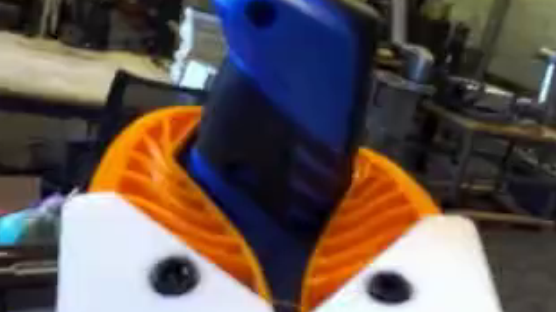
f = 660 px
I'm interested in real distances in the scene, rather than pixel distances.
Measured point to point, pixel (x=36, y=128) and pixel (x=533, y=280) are 306 cm apart.
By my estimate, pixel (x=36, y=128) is 382 cm from the camera.
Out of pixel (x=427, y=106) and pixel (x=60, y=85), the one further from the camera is pixel (x=427, y=106).
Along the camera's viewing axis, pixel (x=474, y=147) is 480 cm out.
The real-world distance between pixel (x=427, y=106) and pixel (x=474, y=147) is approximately 59 cm.
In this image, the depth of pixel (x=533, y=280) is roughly 395 cm.
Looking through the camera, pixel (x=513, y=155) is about 514 cm away.
